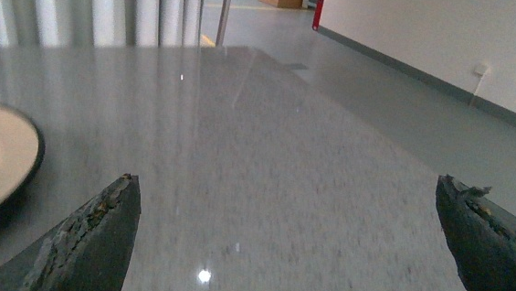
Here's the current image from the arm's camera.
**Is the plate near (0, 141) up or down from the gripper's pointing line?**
down

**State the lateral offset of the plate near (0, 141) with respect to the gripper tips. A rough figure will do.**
22 centimeters left

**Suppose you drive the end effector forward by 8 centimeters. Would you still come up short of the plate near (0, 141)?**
yes

